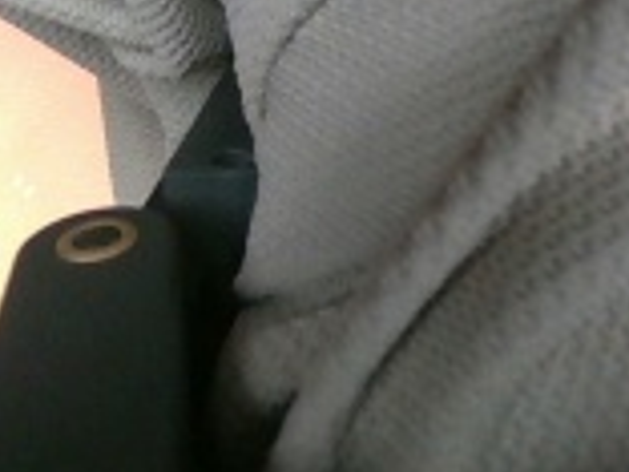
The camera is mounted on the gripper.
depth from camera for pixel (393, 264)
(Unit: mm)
68

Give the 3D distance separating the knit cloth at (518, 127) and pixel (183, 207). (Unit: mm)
37

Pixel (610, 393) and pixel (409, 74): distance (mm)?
29

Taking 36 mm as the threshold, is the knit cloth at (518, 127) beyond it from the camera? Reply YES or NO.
YES

